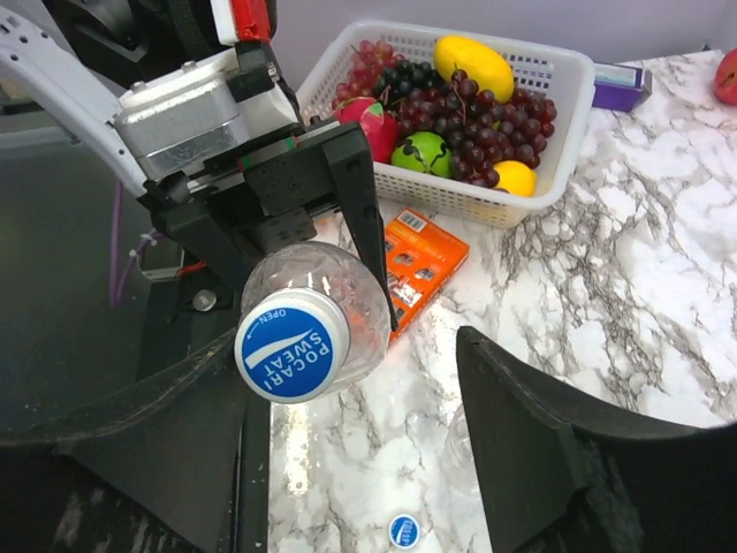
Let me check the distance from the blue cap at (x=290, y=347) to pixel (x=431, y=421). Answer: Roughly 38.8cm.
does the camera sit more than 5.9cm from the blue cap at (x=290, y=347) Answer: Yes.
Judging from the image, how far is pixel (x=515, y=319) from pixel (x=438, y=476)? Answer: Roughly 19.3cm.
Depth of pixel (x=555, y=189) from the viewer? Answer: Roughly 47.5cm.
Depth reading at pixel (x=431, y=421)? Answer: Roughly 47.6cm.
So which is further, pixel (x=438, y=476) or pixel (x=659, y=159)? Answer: Pixel (x=659, y=159).
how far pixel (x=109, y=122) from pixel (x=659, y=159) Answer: Roughly 67.2cm.
